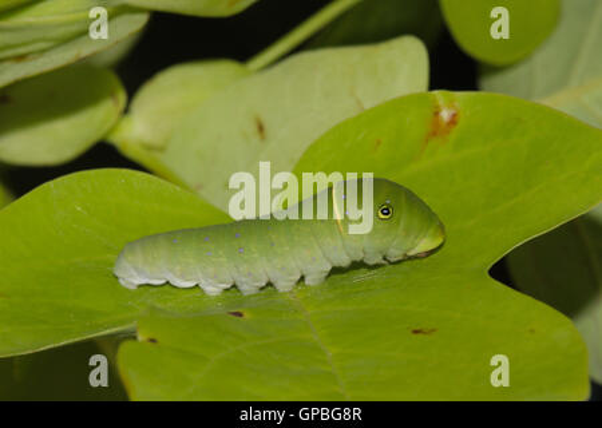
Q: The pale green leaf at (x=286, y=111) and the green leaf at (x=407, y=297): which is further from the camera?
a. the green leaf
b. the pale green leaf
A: b.
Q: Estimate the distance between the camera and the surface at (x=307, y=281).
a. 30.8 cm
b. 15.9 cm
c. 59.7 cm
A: b.
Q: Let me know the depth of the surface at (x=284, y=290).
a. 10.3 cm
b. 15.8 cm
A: b.
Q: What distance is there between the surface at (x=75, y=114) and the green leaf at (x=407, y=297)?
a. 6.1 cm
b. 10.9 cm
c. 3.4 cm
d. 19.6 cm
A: a.
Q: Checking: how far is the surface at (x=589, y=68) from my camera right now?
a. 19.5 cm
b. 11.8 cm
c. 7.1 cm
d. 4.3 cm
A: a.
